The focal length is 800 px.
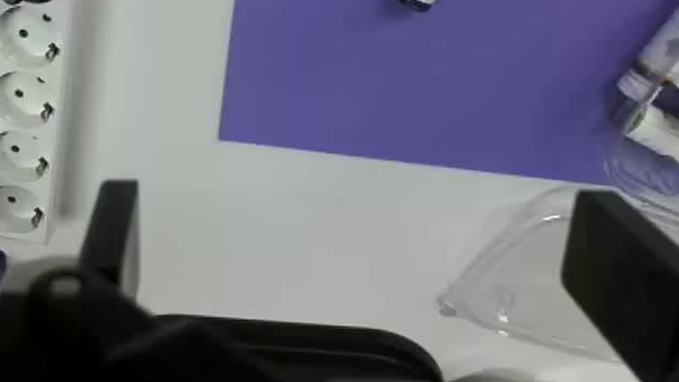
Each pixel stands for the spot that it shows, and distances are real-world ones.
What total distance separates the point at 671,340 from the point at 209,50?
394 mm

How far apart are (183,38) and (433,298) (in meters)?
0.283

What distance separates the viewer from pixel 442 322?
2.132ft

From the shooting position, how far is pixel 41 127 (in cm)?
47.5

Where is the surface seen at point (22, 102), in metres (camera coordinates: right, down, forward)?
(-0.197, -0.054, 0.471)

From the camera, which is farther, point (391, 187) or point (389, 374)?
point (389, 374)

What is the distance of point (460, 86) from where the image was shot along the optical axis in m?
0.523

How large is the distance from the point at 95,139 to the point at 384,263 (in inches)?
9.11

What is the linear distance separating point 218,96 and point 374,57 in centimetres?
10.3

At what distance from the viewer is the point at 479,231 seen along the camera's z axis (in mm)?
598

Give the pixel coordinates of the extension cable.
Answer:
(26, 69)

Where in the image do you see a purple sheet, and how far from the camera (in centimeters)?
(520, 11), 49.6 centimeters

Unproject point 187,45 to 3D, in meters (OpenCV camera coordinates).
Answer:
(-0.095, -0.092, 0.490)

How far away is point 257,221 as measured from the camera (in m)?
0.577

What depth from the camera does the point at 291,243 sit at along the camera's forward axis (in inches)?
23.29

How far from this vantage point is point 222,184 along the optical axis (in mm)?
556

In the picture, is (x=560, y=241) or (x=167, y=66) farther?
(x=560, y=241)

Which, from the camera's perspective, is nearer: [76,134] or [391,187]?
[76,134]

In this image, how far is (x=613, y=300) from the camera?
0.154 metres
